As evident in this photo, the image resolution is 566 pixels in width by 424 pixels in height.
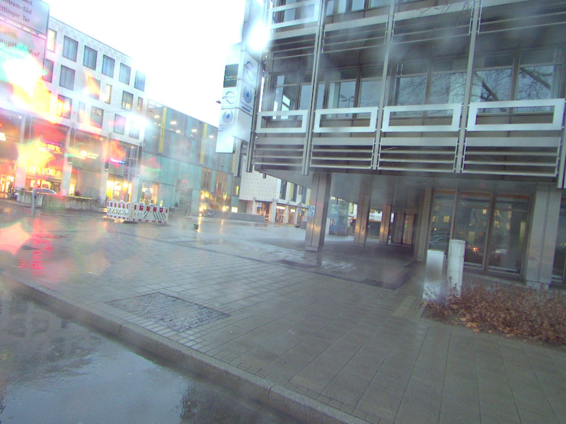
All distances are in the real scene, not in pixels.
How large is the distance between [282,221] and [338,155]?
216 feet

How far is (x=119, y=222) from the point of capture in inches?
756

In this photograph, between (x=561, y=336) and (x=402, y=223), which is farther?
(x=402, y=223)

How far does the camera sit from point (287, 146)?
1452cm

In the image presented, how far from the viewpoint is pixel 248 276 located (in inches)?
296

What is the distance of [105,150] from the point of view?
158 ft

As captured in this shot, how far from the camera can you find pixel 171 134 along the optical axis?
202ft

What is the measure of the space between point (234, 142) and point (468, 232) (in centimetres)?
1077

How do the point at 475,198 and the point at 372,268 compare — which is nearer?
the point at 372,268

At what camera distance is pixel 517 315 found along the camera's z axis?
5835mm

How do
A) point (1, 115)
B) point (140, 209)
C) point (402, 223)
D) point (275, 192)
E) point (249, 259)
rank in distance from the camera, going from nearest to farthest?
point (249, 259)
point (140, 209)
point (402, 223)
point (1, 115)
point (275, 192)

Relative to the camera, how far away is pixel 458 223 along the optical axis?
14453 millimetres

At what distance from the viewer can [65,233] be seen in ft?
36.9

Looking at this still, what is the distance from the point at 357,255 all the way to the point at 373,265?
2.85m

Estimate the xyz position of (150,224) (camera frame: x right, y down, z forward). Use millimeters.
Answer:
(-7612, 709, 19826)

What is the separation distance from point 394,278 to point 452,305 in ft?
12.6

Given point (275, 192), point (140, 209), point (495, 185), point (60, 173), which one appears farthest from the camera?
point (275, 192)

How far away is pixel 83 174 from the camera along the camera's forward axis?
49.0 meters

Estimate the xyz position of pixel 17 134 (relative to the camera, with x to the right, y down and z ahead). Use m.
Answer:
(-32.32, -9.05, 41.78)

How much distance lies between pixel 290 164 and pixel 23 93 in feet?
28.3

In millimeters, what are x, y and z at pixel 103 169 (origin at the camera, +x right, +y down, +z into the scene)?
(-25173, -5780, 48273)

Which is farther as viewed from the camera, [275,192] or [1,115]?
[275,192]

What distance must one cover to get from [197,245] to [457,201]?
10452mm
